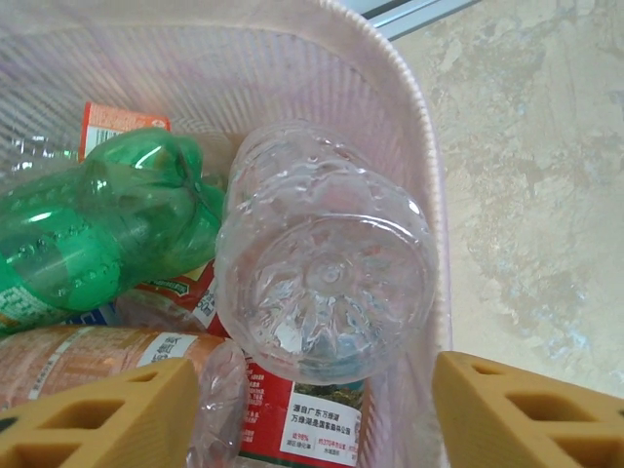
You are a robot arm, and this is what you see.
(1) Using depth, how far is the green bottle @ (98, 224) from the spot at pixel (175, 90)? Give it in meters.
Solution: about 0.090 meters
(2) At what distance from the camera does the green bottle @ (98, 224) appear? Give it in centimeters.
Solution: about 14.2 centimeters
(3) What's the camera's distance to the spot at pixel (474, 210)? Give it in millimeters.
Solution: about 414 millimeters
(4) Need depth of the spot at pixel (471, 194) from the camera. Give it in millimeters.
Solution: about 418 millimeters
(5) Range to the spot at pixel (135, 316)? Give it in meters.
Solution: about 0.174 meters
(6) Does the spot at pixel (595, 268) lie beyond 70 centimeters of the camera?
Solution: no
